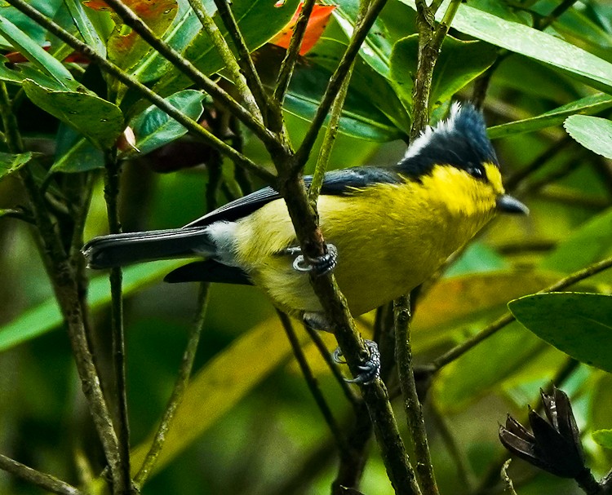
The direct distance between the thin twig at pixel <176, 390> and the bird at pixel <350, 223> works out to 7.2 centimeters.
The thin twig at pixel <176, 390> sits 40.1 centimeters from the camera.
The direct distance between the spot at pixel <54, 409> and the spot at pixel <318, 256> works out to 25.5 centimeters.
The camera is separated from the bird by 42.2 centimeters.
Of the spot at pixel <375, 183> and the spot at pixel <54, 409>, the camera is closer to the spot at pixel <375, 183>.
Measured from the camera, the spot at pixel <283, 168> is 31.6 centimeters away.
